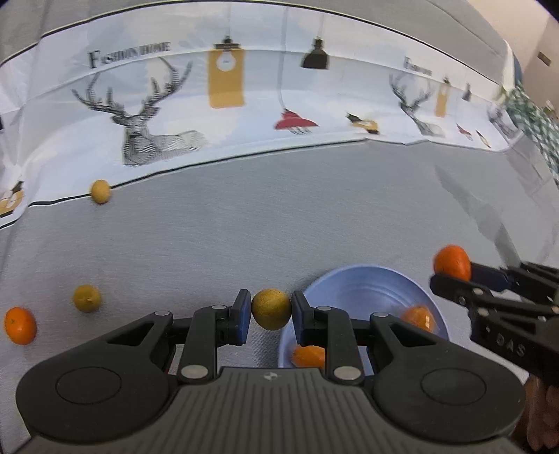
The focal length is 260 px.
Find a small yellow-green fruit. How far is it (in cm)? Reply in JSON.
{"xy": [270, 306], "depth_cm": 13.6}
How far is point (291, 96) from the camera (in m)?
0.432
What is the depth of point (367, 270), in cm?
26.1
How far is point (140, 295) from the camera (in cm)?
22.3
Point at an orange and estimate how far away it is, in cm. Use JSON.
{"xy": [451, 261], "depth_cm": 16.7}
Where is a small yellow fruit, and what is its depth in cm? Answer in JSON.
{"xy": [86, 298], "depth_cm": 18.6}
